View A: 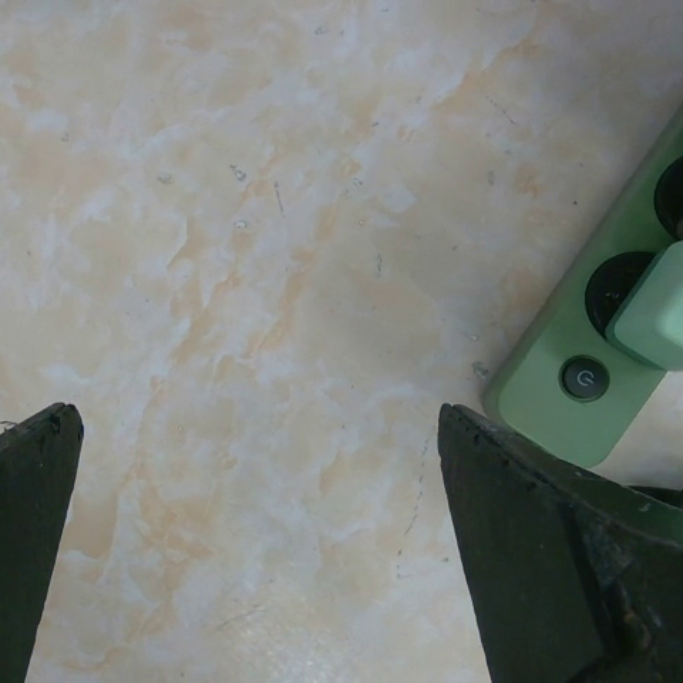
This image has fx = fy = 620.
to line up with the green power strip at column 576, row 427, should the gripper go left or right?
Right.
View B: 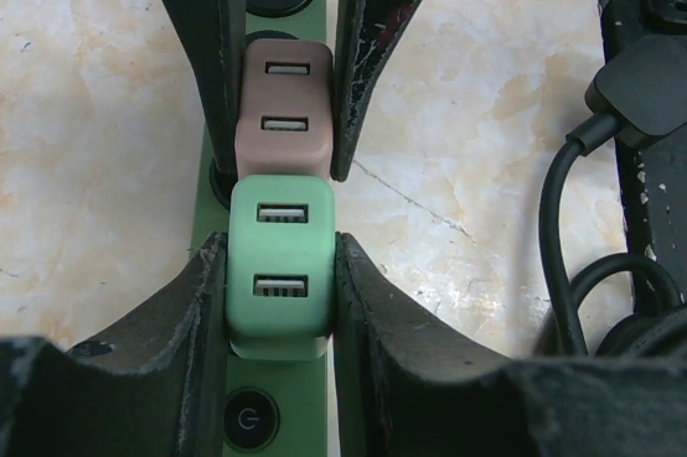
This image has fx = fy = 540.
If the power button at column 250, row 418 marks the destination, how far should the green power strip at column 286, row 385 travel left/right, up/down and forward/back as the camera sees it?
0.011 m left, 0.008 m down, 0.004 m back.
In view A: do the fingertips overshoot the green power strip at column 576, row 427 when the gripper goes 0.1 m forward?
Yes.
